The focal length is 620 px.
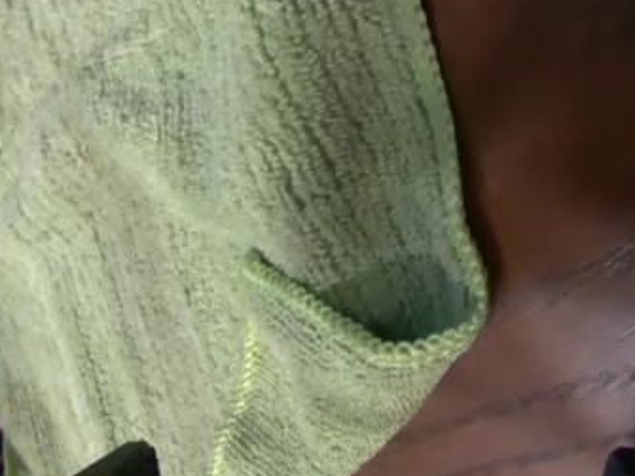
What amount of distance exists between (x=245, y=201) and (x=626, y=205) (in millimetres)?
76

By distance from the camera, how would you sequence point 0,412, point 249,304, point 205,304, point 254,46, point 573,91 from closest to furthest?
point 573,91 < point 254,46 < point 249,304 < point 205,304 < point 0,412

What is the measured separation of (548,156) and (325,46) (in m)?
0.047

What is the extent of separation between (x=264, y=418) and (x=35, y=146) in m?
0.113

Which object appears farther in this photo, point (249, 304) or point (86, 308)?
point (86, 308)

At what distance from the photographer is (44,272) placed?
0.769ft

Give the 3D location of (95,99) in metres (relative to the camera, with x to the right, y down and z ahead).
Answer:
(-0.058, -0.036, 0.170)

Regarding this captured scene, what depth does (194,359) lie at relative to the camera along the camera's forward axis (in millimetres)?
178

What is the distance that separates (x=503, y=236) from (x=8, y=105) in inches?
7.18

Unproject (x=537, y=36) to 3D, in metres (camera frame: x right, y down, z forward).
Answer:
(0.033, -0.030, 0.091)

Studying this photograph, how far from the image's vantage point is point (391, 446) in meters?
0.135

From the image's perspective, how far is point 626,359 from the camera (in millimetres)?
93

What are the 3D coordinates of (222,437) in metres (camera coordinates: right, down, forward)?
(-0.025, 0.054, 0.166)

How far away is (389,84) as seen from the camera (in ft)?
0.363

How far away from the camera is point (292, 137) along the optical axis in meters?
0.121

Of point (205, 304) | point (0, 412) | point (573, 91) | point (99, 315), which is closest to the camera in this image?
point (573, 91)

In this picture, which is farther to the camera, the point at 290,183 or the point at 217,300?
the point at 217,300

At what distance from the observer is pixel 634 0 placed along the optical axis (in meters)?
0.081

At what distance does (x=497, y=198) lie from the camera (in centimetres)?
10.2

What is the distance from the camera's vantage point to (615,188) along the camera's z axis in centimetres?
8.8

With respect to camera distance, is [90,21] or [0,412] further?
[0,412]

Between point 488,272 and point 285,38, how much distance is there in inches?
2.29

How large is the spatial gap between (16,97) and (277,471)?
14.9cm
